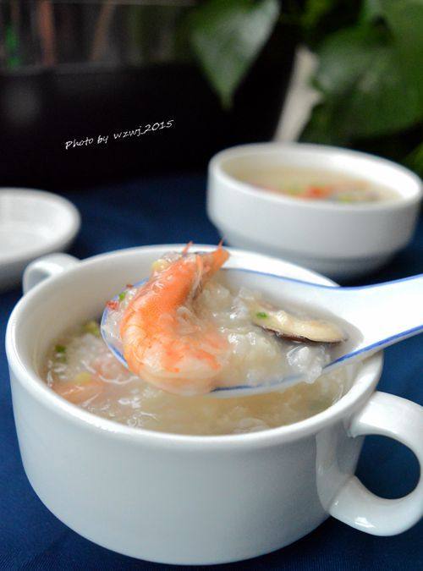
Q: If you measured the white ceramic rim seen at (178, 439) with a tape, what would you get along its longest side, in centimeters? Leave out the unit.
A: 8.9
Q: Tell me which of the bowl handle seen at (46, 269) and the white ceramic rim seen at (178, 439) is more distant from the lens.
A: bowl handle
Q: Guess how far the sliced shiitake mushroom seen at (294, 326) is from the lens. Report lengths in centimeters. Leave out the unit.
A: 30.1
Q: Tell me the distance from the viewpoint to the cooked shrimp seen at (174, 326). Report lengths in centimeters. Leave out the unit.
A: 28.6
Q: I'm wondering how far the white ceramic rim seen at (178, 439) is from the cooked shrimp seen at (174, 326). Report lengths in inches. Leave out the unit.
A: 2.0
